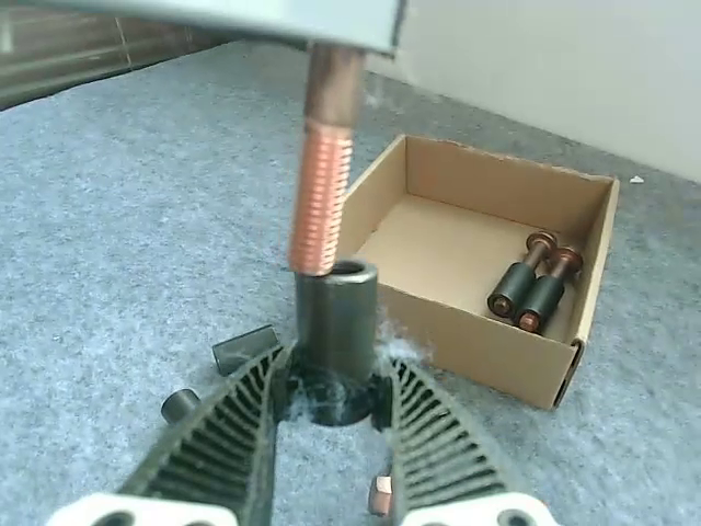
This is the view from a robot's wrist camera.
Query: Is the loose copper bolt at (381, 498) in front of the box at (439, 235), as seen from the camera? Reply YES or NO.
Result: YES
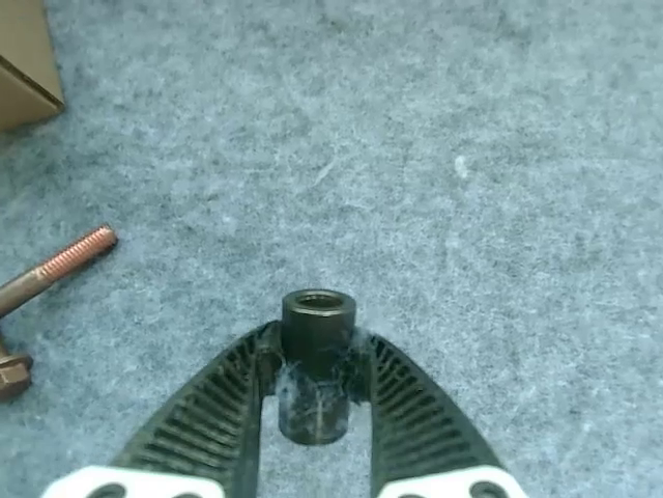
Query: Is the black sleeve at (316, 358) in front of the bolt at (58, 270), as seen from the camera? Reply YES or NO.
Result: YES
